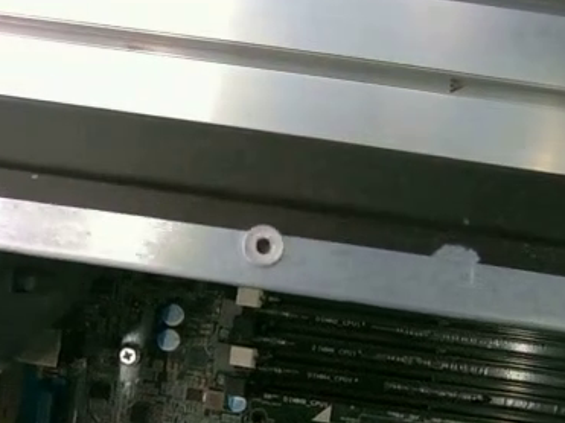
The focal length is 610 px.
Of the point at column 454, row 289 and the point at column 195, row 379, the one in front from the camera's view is the point at column 454, row 289.
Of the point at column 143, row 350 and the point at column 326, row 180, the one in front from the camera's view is the point at column 326, row 180.
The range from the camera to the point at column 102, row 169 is 2.8in.
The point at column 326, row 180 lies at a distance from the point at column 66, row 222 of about 1.2in.
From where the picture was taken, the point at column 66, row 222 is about 2.8in away.
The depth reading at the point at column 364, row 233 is 2.8in.
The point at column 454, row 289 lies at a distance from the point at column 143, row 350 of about 6.6in.
